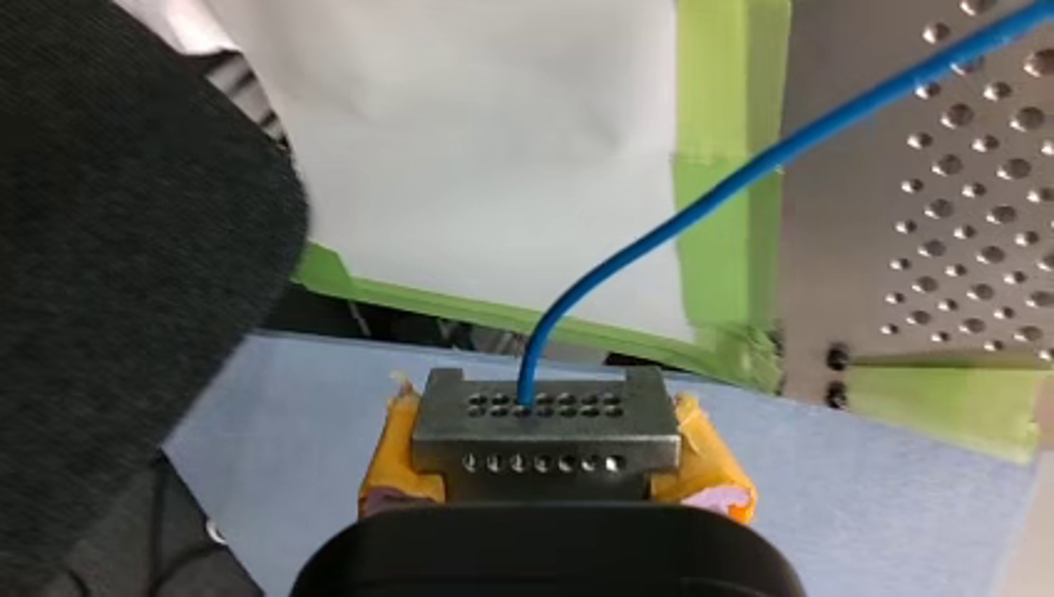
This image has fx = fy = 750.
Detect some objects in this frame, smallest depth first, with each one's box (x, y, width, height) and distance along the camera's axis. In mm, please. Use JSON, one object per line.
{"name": "perforated metal plate", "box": [781, 0, 273, 398], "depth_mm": 291}
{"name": "green tape", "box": [848, 366, 204, 97], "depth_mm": 337}
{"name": "white paper sheet", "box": [209, 0, 485, 341], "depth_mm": 366}

